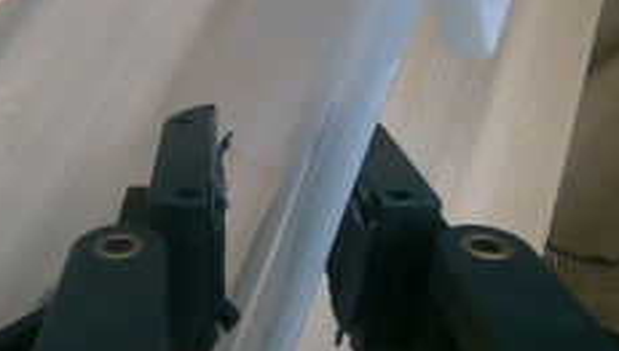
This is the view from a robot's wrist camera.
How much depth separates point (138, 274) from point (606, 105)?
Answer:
It's 0.174 metres deeper.
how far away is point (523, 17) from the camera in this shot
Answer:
About 0.229 metres.
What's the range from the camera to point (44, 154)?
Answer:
Depth: 0.159 metres.
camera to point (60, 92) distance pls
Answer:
About 0.165 metres.
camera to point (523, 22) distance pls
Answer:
Estimated at 0.228 metres.
